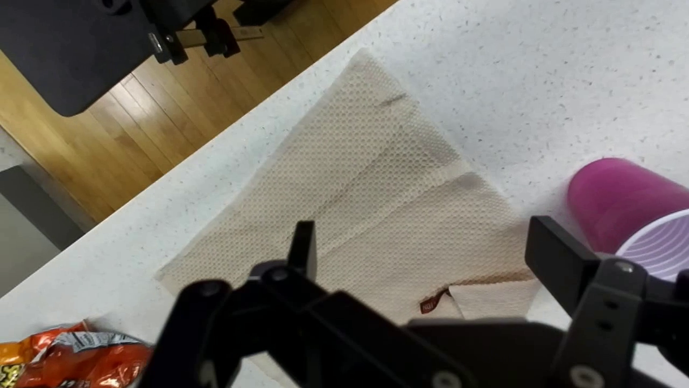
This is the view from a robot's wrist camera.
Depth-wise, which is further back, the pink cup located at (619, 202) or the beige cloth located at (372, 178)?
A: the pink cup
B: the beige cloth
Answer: B
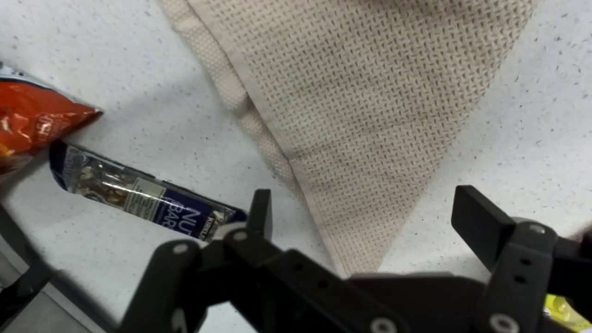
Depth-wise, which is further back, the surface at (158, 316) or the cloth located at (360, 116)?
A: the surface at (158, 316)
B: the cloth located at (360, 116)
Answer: B
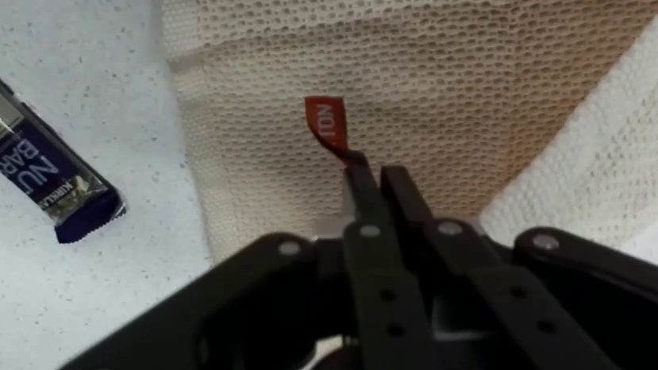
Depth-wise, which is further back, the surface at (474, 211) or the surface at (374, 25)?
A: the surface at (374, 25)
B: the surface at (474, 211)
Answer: B
